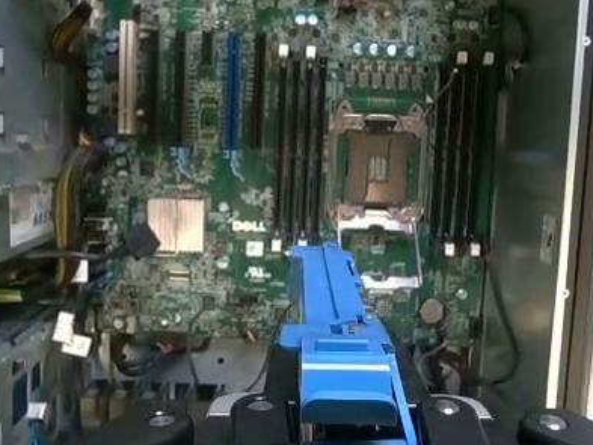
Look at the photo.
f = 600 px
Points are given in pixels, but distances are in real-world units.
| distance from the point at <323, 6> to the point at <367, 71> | 61 millimetres |
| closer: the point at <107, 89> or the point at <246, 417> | the point at <246, 417> |
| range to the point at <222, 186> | 475 millimetres |
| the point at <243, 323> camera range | 491 millimetres |
